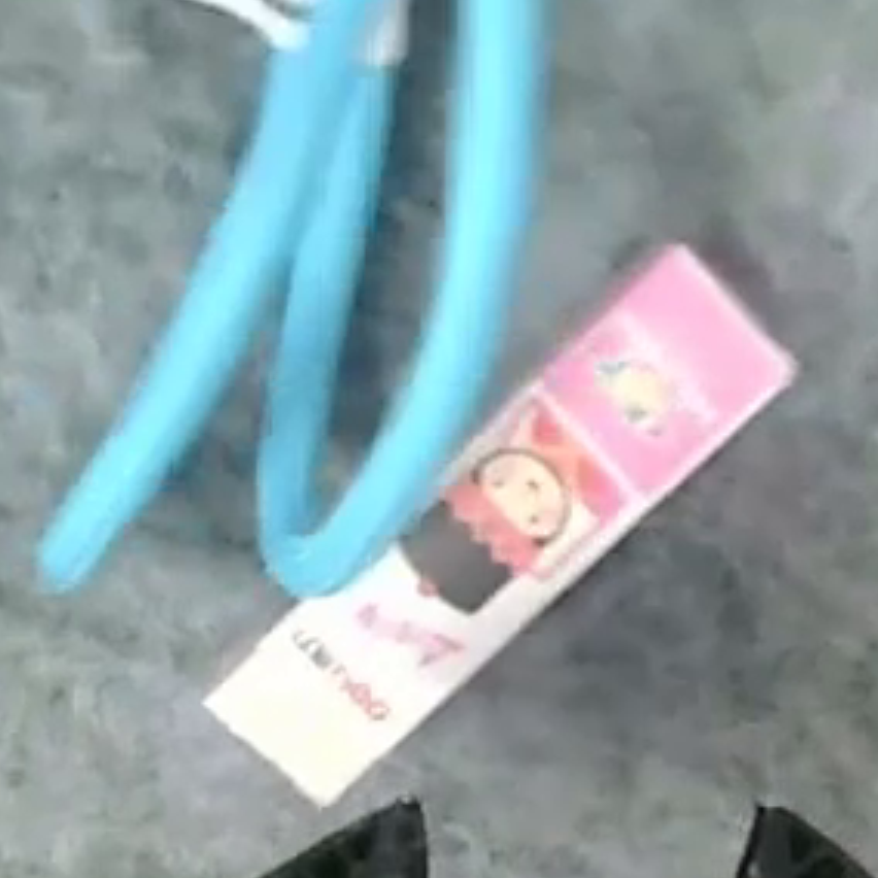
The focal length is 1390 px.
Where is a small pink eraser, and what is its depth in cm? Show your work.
Position in the image: (675, 369)
Opposite edges: (266, 760), (737, 304)
Span in pixels = sqrt((737 - 266)**2 + (760 - 304)**2) = 656 px
Physical span ~ 6.0 cm
Depth = focal length * physical span / span in pixels = 1390 * 6.0 / 656 = 12.7 cm
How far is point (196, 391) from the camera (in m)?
0.129
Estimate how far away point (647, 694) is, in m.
0.144
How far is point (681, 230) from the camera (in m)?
0.133
